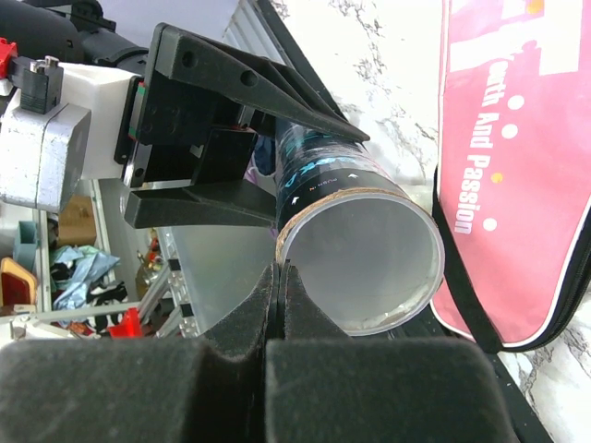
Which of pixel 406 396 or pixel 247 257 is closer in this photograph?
pixel 406 396

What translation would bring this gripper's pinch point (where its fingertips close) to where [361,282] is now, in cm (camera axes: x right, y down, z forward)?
(3.5, 0.7, 1.6)

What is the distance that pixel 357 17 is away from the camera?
1.519ft

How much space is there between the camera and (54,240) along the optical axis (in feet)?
6.742

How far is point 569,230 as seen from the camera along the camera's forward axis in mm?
262

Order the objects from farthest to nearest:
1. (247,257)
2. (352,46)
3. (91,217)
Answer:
1. (91,217)
2. (247,257)
3. (352,46)

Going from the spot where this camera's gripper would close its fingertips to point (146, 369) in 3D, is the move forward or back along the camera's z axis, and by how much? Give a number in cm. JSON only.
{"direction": "back", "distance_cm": 11.7}

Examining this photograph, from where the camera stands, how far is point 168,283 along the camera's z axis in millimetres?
879

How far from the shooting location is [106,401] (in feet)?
0.100

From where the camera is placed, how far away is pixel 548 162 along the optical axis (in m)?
0.275

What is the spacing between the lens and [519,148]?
289 mm

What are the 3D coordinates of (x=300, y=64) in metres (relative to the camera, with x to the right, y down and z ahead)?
(0.004, -0.241, 0.547)

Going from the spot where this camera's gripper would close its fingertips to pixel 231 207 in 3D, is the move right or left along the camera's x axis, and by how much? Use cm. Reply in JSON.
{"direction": "left", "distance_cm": 3.6}

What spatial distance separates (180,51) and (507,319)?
0.291 meters

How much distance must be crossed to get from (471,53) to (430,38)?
0.232ft

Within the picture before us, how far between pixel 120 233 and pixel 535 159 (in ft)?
7.680

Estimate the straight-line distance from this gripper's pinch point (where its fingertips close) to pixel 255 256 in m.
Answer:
0.476

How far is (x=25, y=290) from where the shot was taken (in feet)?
5.955

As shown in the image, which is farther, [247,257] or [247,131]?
[247,257]

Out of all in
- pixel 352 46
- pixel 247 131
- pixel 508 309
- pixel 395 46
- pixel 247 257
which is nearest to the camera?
pixel 247 131

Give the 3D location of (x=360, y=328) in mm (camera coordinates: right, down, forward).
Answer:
(27, 46, 158)

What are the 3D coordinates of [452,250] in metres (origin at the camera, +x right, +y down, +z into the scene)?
(0.134, 0.024, 0.313)

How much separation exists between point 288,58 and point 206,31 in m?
0.237

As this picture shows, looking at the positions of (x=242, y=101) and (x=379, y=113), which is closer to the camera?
(x=242, y=101)

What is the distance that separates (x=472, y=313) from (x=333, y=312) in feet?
0.611

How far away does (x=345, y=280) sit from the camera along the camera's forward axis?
0.165 metres

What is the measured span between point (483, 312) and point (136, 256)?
222.3 centimetres
